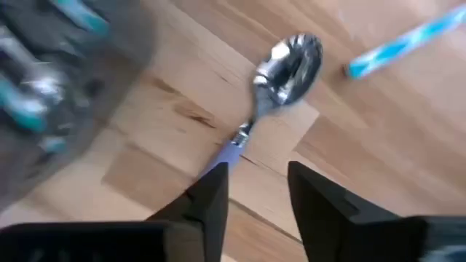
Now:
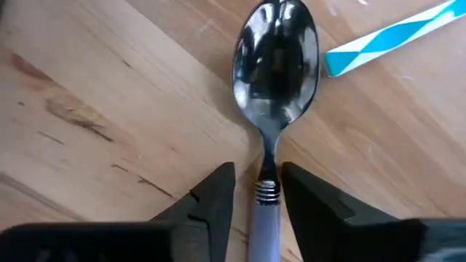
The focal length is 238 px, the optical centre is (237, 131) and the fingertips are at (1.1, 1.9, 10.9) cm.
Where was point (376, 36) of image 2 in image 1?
[381, 49]
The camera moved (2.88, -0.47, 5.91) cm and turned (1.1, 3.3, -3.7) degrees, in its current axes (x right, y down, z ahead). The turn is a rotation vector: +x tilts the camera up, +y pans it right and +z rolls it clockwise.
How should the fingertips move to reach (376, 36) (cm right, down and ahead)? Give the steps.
Match in image 1: (381, 49)
Lens distortion: small
Without the rotation = (381, 49) rotated by (-1.1, -3.3, 3.7) degrees = (367, 65)
Disparity in y = 65 - 36 = 29 px
Pixels from centre = 65 - 131 = -66 px
Depth = (focal length · move down - pixels from centre · move ahead) / disparity = (238 · (-0.47) - (-66) · 5.91) / 29 = (-111.86 - (-390.06)) / 29 = 278.2 / 29 = 9.6 cm
Right of the camera = (x - centre x) · depth / focal length = (376 - 237) · 9.6 / 238 = 5.6 cm
Down from the camera = (y - centre y) · depth / focal length = (36 - 131) · 9.6 / 238 = -3.8 cm
Offset = (right, down, depth) - fingertips = (5.6, -3.8, 9.6) - (1.1, 1.9, 10.9) = (4.5, -5.7, -1.3) cm
Between the fingers? no
